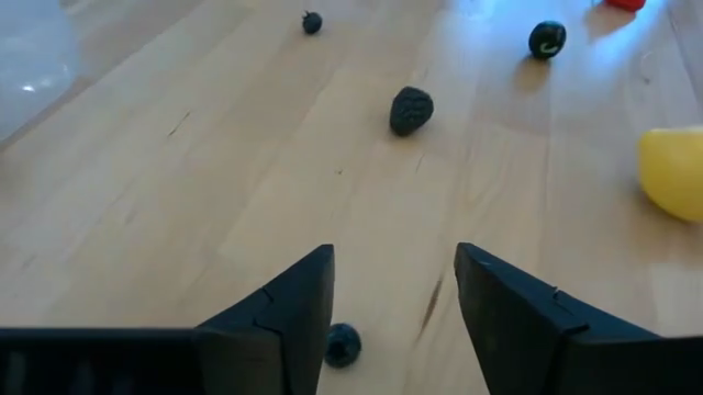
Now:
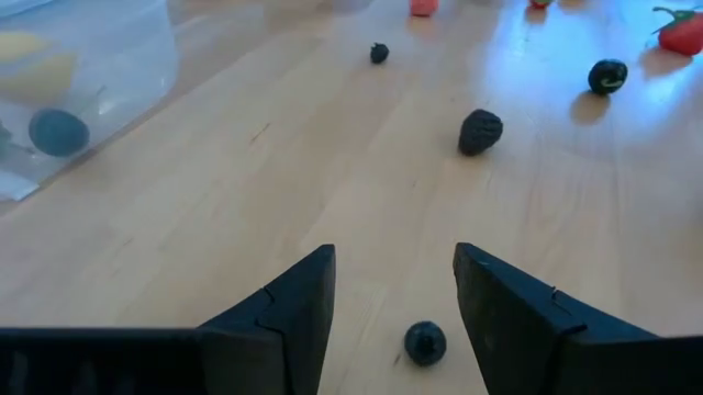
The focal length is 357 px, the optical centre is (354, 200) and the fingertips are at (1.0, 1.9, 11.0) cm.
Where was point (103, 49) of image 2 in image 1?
out of view
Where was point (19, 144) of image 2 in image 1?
out of view
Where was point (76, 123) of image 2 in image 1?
out of view
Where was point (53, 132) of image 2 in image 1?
out of view
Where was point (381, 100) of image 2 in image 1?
[312, 77]
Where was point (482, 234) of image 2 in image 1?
[410, 221]
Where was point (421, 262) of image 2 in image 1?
[344, 257]
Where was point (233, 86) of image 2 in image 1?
[152, 68]
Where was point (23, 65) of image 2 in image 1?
out of view
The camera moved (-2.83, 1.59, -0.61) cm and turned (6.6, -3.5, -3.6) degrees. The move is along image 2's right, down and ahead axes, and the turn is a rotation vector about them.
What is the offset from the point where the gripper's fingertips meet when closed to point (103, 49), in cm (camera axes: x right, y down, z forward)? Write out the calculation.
In image 1: out of view, so can't triangulate
Estimated depth ≈ 19.8 cm
Right of the camera ≈ -14.1 cm
Down from the camera ≈ -8.5 cm
From the fingertips = (right, down, depth) − fingertips = (-14.1, -8.5, 19.8) − (1.0, 1.9, 11.0) = (-15.1, -10.4, 8.8) cm
Is that point where the fingertips would close? no
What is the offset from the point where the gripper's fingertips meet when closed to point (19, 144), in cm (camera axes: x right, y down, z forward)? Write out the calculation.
In image 1: out of view, so can't triangulate
Estimated depth ≈ 18.4 cm
Right of the camera ≈ -17.5 cm
Down from the camera ≈ -3.0 cm
From the fingertips = (right, down, depth) − fingertips = (-17.5, -3.0, 18.4) − (1.0, 1.9, 11.0) = (-18.5, -4.9, 7.4) cm
Is that point where the fingertips would close? no
